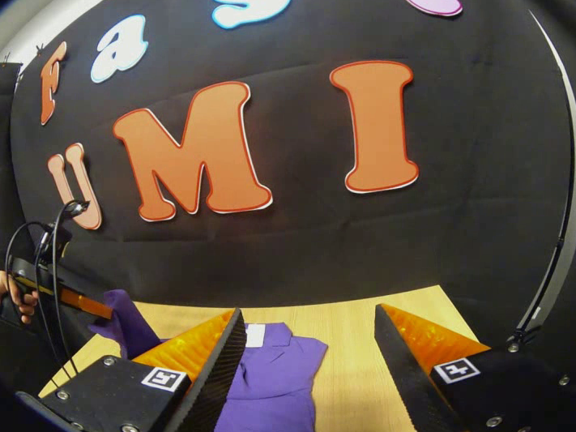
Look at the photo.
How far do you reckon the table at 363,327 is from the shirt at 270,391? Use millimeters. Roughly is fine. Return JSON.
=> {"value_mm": 312}
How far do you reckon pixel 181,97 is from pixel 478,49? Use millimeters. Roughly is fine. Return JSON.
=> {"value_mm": 674}
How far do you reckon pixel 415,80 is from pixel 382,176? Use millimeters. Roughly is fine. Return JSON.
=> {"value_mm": 241}
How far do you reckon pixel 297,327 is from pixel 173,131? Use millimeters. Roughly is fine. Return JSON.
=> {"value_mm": 640}
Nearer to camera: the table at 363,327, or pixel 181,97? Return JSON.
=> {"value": "pixel 181,97"}
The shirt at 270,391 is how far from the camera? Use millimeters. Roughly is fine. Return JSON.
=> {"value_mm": 431}
